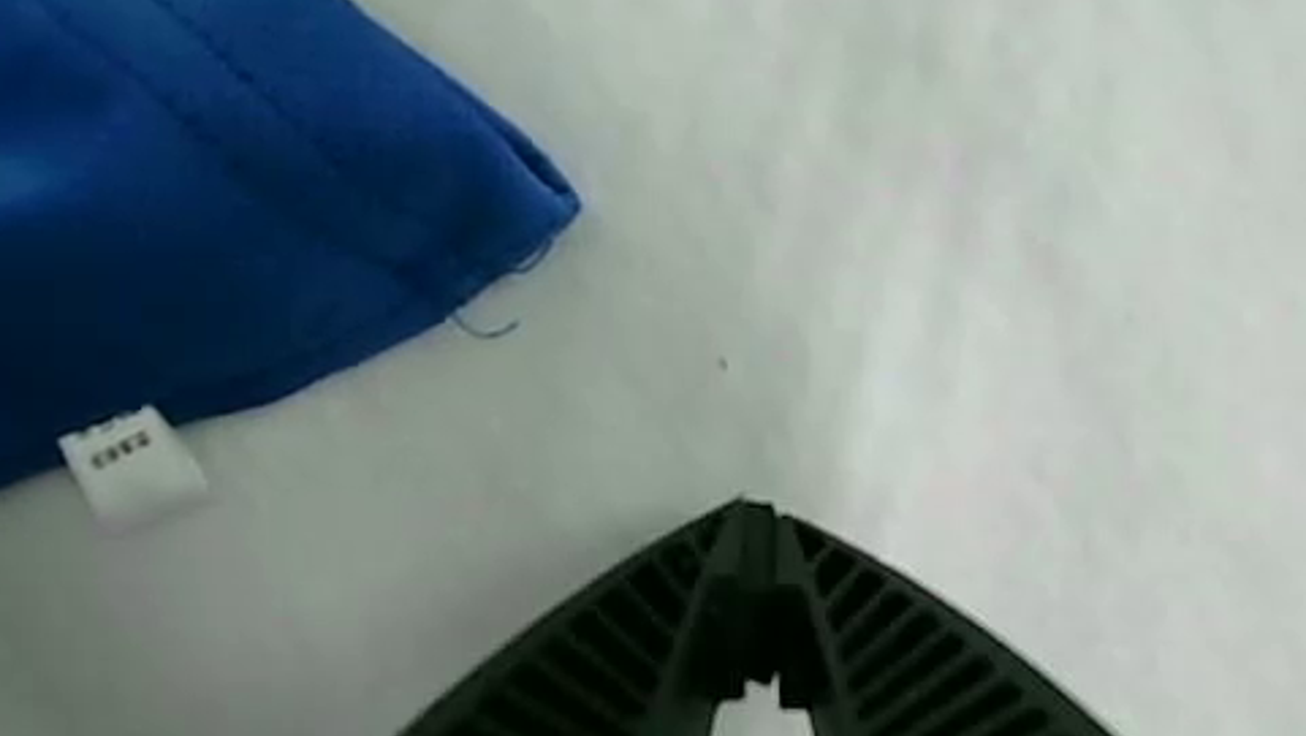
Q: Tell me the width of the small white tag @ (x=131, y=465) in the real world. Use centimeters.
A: 1.4cm
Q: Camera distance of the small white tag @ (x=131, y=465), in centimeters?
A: 14.0cm
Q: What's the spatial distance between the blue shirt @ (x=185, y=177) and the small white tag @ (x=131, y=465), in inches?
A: 1.9in
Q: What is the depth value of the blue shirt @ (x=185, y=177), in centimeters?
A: 10.7cm
